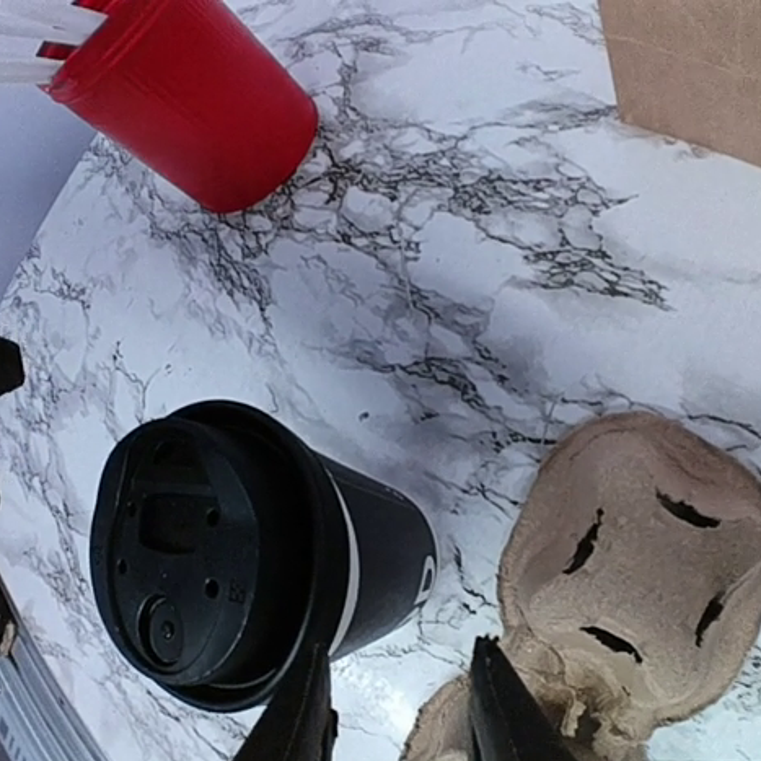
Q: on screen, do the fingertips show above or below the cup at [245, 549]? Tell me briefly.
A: The fingertips appear below the cup at [245, 549] in the picture.
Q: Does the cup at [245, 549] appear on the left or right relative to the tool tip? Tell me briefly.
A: Left!
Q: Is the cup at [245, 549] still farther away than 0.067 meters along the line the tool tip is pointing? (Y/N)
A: N.
